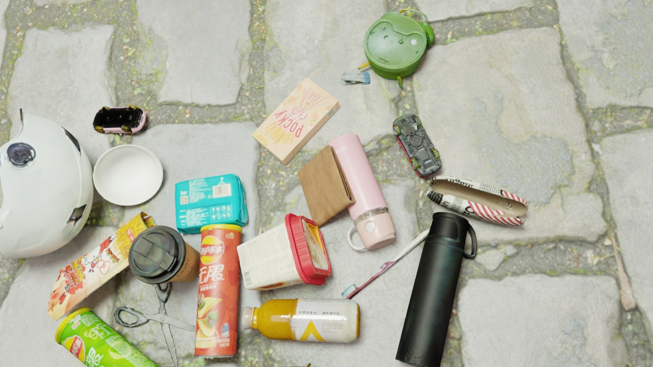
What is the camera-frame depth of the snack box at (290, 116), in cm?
89.0
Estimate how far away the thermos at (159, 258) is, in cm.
77.9
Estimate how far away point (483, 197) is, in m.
0.75
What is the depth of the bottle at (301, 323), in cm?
75.8
